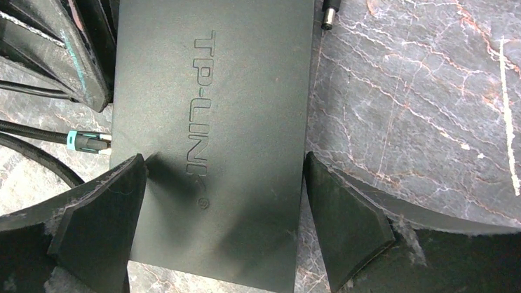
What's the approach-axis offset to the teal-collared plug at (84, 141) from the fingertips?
Along the gripper's pointing direction, the teal-collared plug at (84, 141) lies ahead of the fingertips by 0.023 metres.

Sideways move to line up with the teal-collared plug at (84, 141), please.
To line the gripper up with the teal-collared plug at (84, 141), it needs to move 0.082 metres to the left.

